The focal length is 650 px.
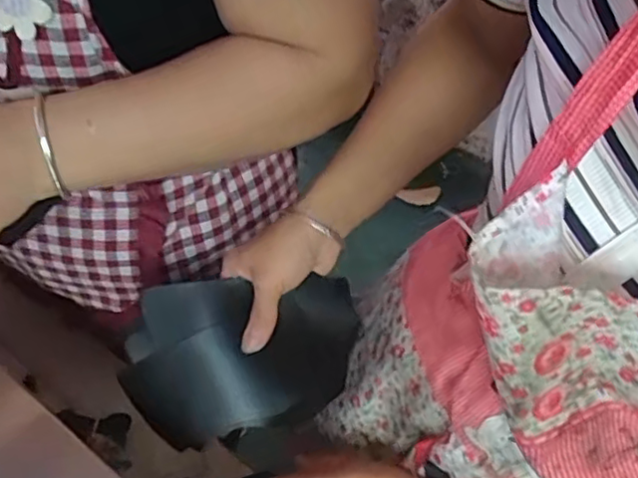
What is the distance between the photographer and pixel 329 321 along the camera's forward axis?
20.32 inches

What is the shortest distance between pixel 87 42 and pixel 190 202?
176 millimetres

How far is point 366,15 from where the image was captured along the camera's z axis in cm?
43.3

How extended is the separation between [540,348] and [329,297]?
0.843 feet

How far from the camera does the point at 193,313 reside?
0.482 meters

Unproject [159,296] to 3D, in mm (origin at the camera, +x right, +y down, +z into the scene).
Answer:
(-118, 42, 478)

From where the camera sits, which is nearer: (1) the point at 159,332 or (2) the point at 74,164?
(2) the point at 74,164

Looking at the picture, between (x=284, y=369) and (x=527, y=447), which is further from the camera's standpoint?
(x=284, y=369)

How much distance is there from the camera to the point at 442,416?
1.496 ft

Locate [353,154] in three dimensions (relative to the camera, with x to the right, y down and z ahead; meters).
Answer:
(0.026, -0.063, 0.487)

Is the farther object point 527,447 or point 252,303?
point 252,303

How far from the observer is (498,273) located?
11.12 inches

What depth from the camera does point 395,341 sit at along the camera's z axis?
1.650 feet

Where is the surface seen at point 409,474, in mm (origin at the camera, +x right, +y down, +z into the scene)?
(64, 168, 470)

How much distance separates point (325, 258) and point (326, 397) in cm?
11.6

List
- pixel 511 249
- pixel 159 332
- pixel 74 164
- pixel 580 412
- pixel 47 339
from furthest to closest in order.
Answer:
pixel 47 339, pixel 159 332, pixel 74 164, pixel 580 412, pixel 511 249

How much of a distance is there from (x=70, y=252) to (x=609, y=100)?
0.448 m

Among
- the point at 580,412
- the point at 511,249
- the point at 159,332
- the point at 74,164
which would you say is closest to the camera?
the point at 511,249

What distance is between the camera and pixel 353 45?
1.440ft

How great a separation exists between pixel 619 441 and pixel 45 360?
1.680 feet

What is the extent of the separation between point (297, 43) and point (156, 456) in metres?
0.384

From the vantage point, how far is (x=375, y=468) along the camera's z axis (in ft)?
1.563

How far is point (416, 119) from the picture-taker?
48.9cm
